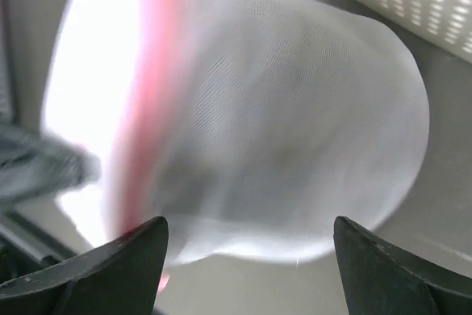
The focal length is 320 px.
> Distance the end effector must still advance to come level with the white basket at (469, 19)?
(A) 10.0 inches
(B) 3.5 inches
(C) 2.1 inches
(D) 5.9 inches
(C)
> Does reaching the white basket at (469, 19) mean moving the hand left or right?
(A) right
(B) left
(A)
